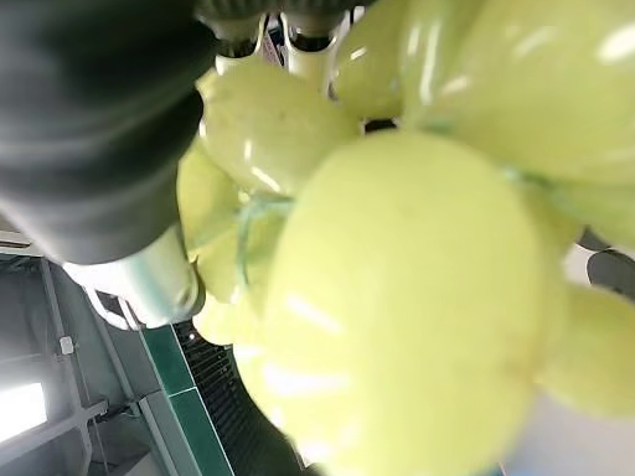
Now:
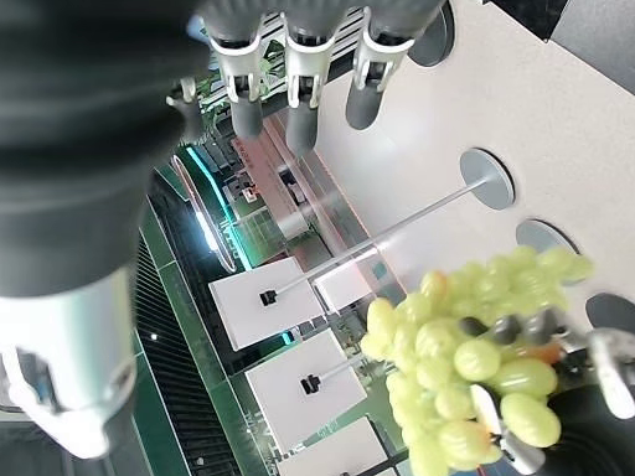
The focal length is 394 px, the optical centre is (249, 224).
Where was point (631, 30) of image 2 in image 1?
out of view
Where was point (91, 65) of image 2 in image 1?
on the gripper
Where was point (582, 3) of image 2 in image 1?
out of view
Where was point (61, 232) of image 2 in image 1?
on the gripper
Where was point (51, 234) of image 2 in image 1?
on the gripper
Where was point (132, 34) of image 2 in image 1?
on the gripper
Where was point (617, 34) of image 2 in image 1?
out of view
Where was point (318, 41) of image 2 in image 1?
on the gripper
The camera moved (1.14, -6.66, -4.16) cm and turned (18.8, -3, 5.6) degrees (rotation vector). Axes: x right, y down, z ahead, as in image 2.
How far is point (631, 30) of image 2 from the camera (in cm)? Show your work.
Match in image 1: out of view, so can't triangulate
Depth by eye ≈ 38.2 cm
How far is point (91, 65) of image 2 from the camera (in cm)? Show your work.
Match in image 1: it moves with the camera, so can't triangulate
Depth by eye ≈ 5.1 cm
